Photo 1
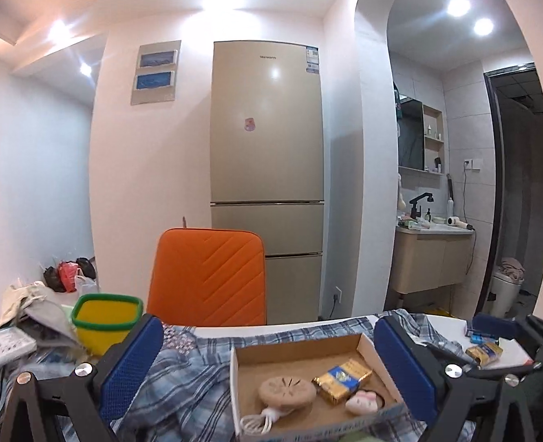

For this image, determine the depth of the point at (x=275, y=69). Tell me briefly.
41.1 in from the camera.
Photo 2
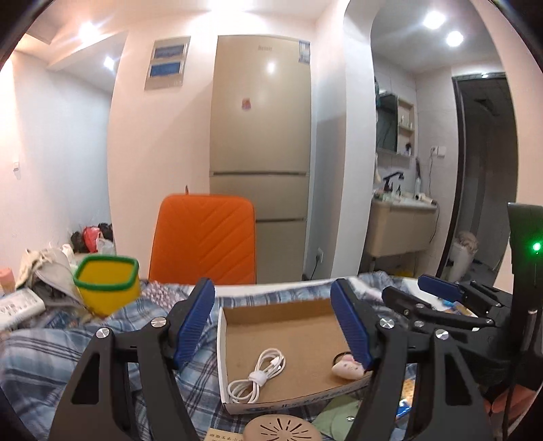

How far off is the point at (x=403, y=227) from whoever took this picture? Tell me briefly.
Somewhere near 54.0 in.
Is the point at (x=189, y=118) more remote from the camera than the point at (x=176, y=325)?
Yes
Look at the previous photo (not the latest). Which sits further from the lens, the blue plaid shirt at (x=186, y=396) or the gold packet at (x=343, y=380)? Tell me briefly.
Farther: the gold packet
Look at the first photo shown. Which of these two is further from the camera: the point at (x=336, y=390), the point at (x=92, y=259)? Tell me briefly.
The more distant is the point at (x=92, y=259).
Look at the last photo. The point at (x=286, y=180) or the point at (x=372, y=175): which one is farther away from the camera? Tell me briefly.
The point at (x=372, y=175) is farther.
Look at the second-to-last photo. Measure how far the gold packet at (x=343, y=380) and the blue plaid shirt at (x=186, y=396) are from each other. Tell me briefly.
I get 9.2 in.
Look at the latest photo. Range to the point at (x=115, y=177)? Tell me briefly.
Close to 50.8 in.
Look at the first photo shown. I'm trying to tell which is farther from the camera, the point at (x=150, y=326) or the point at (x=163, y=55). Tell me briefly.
The point at (x=163, y=55) is deeper.
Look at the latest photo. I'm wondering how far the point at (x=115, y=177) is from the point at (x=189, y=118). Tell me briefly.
Best guess: 29.7 in.
